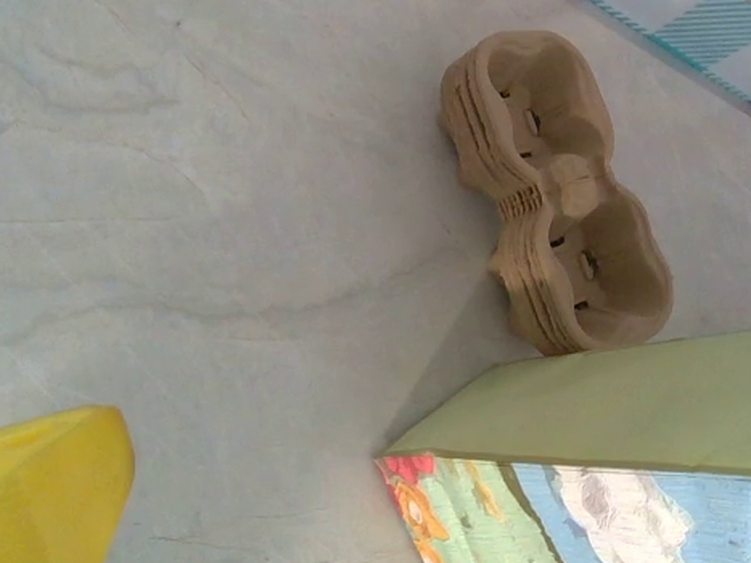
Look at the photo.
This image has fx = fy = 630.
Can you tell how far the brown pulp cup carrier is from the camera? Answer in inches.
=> 17.2 in
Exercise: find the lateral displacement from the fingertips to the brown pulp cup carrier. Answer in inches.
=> 3.7 in to the right
